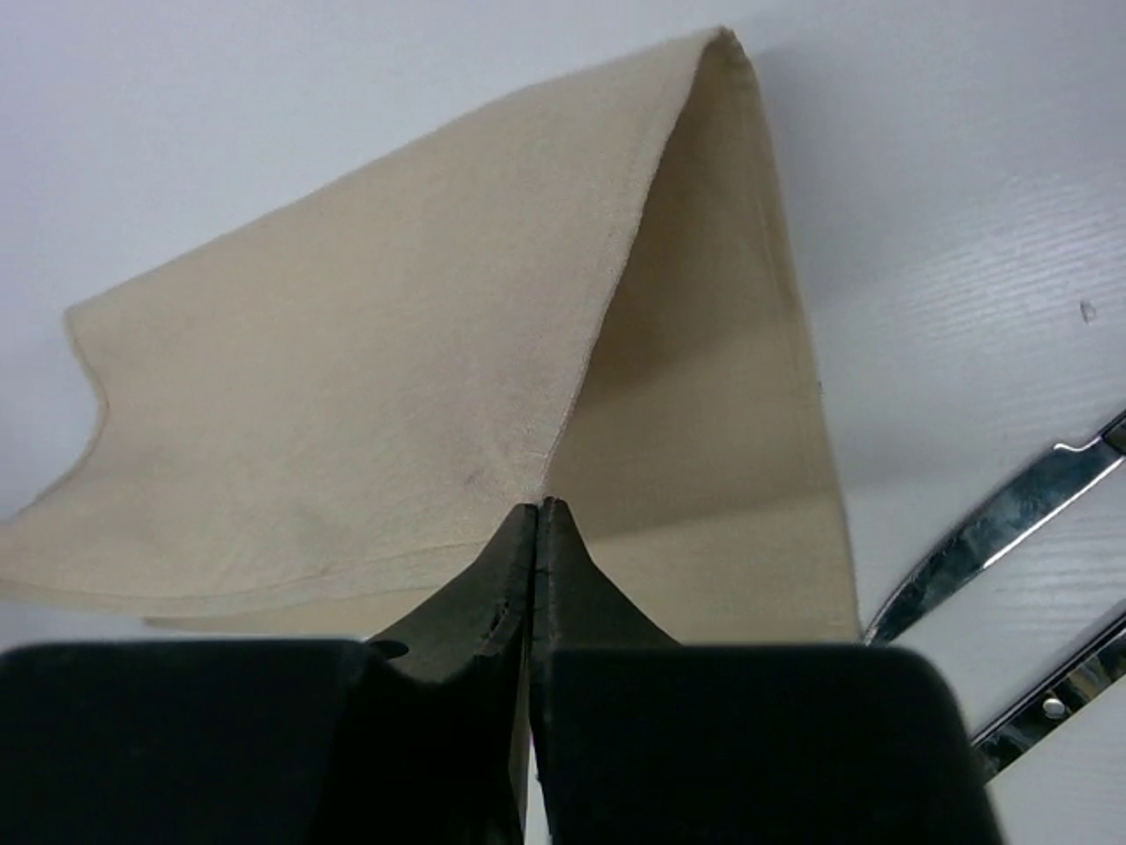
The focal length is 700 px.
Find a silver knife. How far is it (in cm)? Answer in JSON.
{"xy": [1065, 470], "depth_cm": 23.8}
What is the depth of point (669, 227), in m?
0.271
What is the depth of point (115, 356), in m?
0.474
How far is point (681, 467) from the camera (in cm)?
26.7
